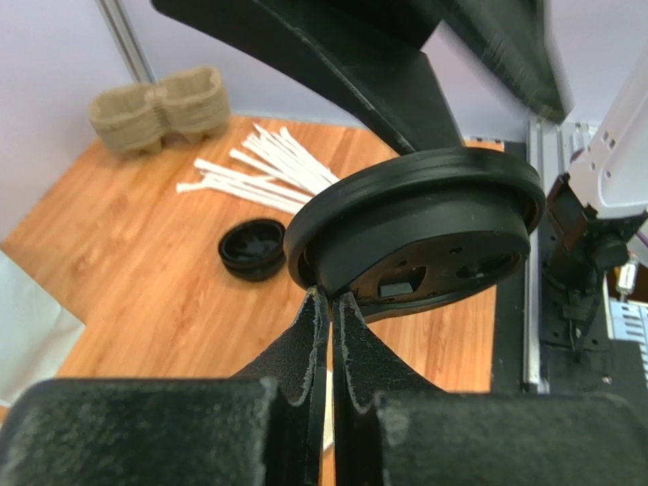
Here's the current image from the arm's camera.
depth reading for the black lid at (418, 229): 11.9 cm
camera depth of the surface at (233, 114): 87.8 cm
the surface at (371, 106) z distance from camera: 12.6 cm
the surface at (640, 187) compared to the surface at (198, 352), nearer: The surface at (640, 187)
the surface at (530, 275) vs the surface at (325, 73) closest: The surface at (325, 73)
